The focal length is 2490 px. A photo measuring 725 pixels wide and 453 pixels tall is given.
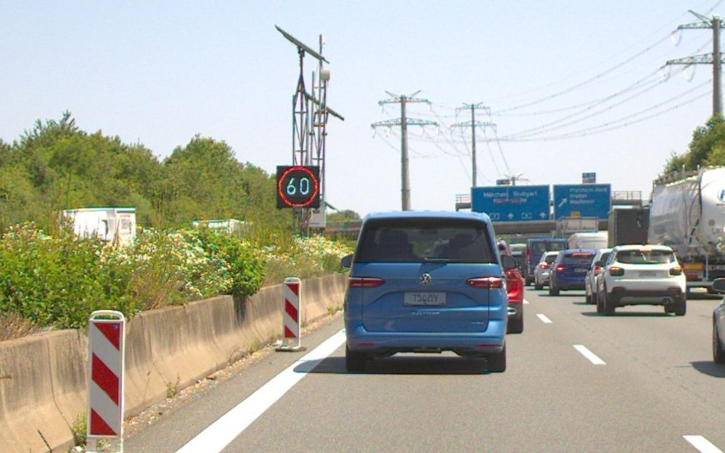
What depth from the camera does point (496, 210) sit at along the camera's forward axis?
94.2ft

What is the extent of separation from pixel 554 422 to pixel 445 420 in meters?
1.03

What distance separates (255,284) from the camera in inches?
1309

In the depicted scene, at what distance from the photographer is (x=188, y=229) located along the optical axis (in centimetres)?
2758

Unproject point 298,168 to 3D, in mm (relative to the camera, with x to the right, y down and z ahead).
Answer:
(-1662, -1505, 65112)

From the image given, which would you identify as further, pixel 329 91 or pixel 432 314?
pixel 329 91

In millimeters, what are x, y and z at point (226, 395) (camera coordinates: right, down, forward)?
(-1323, 1628, 24201)

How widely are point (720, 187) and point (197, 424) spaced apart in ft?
171

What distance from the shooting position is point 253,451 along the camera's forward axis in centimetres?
1784

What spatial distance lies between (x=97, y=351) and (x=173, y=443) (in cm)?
117

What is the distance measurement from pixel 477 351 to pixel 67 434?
12.5 m

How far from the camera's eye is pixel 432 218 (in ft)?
92.6

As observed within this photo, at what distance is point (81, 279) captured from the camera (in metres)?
19.7

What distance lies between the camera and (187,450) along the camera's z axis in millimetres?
17910

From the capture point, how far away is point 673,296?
5300 centimetres

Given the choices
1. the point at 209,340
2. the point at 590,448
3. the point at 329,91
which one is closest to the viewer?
the point at 590,448

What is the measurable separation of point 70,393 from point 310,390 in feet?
25.0

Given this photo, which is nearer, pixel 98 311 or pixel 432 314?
pixel 98 311

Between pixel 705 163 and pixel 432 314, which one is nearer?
pixel 432 314

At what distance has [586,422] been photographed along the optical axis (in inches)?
807

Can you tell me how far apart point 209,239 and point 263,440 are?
1379 centimetres

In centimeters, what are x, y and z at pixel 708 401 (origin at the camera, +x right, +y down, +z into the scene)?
(330, 165, 2360)

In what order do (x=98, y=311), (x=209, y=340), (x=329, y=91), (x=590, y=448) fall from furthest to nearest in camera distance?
(x=329, y=91) > (x=209, y=340) > (x=98, y=311) > (x=590, y=448)
